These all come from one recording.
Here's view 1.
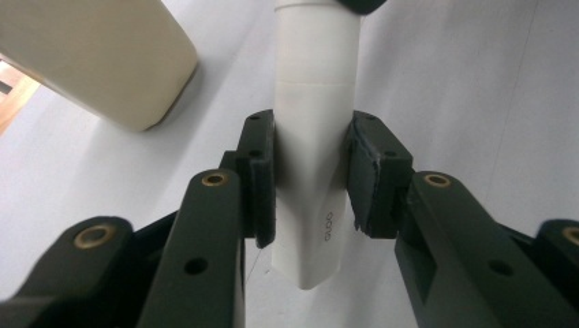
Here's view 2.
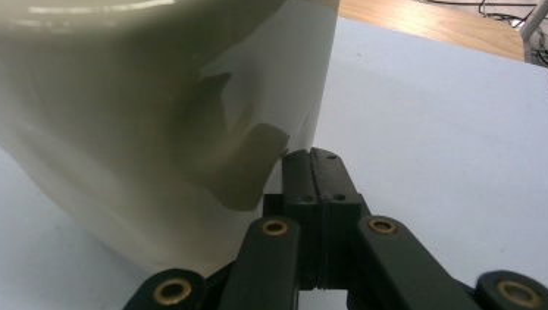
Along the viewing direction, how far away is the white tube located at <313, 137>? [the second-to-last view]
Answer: 9.9 cm
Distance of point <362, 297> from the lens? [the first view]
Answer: 13.4 cm
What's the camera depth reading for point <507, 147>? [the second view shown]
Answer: 16.7 cm
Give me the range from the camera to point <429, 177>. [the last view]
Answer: 15.4 cm
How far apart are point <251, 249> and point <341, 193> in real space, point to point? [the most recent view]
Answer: 2.9 cm
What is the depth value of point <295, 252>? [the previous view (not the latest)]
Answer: 11.6 cm
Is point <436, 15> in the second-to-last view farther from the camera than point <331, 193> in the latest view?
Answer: yes
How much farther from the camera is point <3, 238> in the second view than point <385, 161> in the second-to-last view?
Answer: 4.7 cm
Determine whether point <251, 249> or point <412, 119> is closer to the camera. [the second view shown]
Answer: point <251, 249>
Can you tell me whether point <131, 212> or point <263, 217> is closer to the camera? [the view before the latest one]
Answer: point <263, 217>
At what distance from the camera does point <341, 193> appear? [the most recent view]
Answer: 8.1 cm
